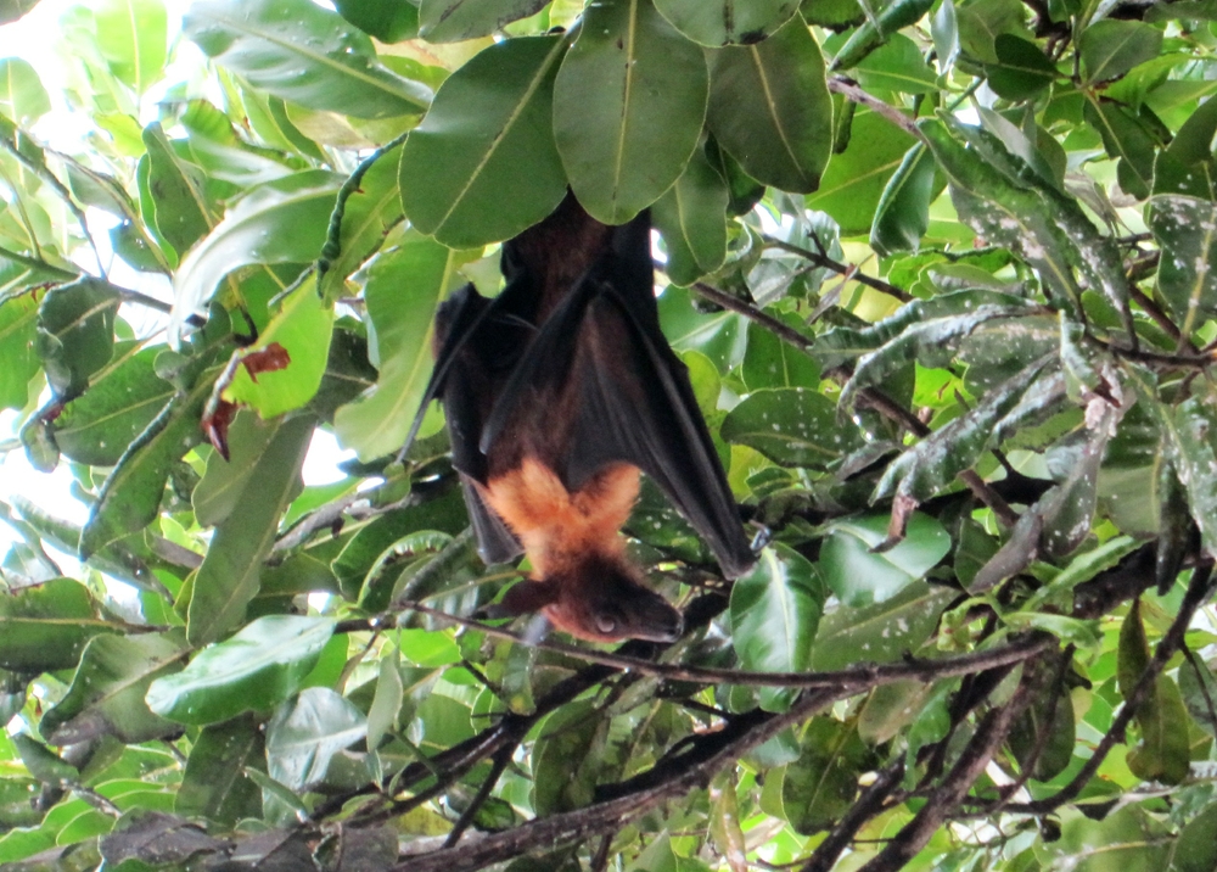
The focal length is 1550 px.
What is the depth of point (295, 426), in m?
0.773
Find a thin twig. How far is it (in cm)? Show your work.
Pixel: (775, 680)
Opposite edges: (401, 607), (1048, 646)
Apparent size = √((1048 − 401)² + (646 − 607)²) = 648 px
Real size ≈ 28.8 cm
Distance = focal length × real size ÷ apparent size = 1550 × 28.8 ÷ 648 = 68.9 cm
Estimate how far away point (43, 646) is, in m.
0.780
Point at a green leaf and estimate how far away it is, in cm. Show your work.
Pixel: (247, 537)
Opposite edges: (196, 644), (306, 415)
Apparent size = √((306 − 196)² + (644 − 415)²) = 254 px
Real size ≈ 12.5 cm
Distance = focal length × real size ÷ apparent size = 1550 × 12.5 ÷ 254 = 76.3 cm
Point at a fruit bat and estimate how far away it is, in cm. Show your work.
Pixel: (576, 424)
Opposite edges: (539, 223), (616, 639)
Apparent size = √((616 − 539)² + (639 − 223)²) = 423 px
Real size ≈ 22.6 cm
Distance = focal length × real size ÷ apparent size = 1550 × 22.6 ÷ 423 = 82.8 cm
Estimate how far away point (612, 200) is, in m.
0.616
